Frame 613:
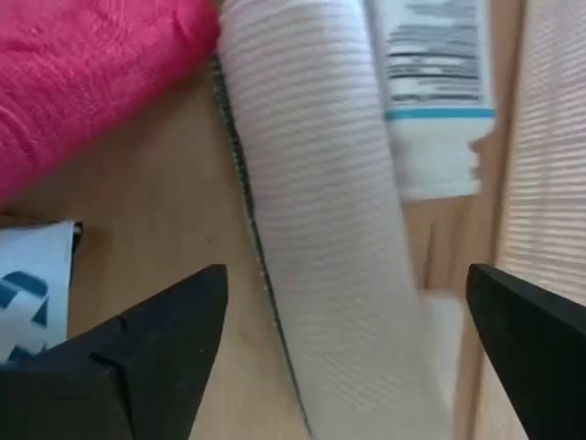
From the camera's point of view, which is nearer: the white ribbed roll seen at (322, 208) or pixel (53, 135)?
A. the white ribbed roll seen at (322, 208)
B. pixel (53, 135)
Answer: B. pixel (53, 135)
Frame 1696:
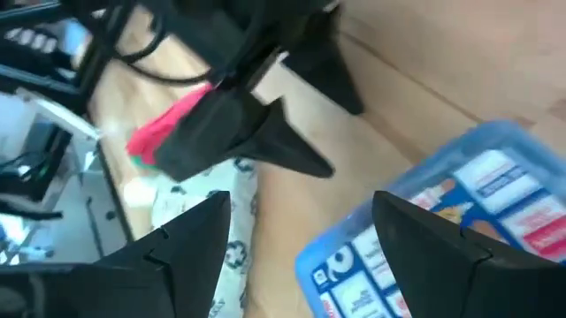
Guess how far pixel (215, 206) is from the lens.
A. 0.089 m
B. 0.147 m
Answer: A. 0.089 m
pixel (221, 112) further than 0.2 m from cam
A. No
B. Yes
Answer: A. No
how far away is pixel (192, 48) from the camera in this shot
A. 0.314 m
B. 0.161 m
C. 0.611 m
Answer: B. 0.161 m
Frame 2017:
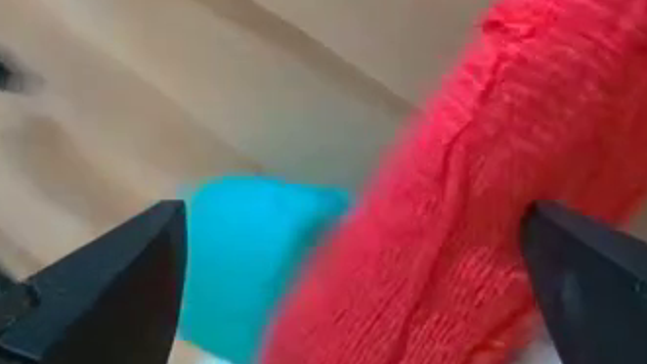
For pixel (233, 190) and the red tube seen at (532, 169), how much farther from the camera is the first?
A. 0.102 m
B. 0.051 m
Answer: B. 0.051 m
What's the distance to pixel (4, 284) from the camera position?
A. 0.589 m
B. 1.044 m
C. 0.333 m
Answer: C. 0.333 m
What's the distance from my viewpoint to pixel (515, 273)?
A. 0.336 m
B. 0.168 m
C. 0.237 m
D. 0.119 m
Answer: D. 0.119 m
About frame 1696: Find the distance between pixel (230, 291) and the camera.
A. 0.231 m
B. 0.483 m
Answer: A. 0.231 m
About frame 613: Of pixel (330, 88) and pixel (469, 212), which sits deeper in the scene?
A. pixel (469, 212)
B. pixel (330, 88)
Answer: A. pixel (469, 212)
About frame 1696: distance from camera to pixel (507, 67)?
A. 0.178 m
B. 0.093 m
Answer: A. 0.178 m
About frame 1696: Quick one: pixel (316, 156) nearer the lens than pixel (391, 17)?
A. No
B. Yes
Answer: B. Yes
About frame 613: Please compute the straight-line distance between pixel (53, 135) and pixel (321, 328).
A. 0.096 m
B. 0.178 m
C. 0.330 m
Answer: A. 0.096 m
